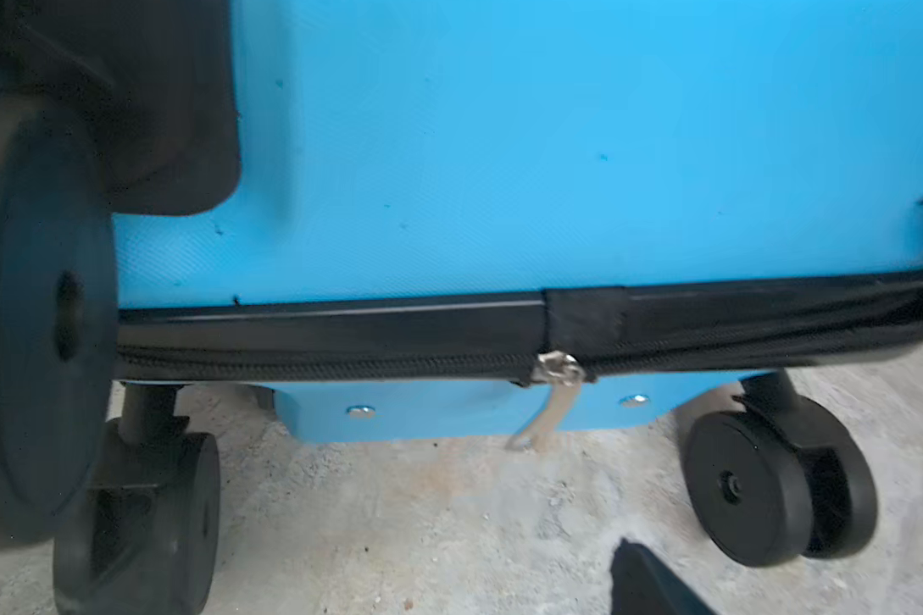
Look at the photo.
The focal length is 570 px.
Prompt: From the tips of the fingers, how far forward along the approach axis is the wheel near (742,468)?
Response: ~99 millimeters

Prompt: Determine the left-right offset of the wheel near (742,468) from the fingertips.
Response: 142 millimeters right

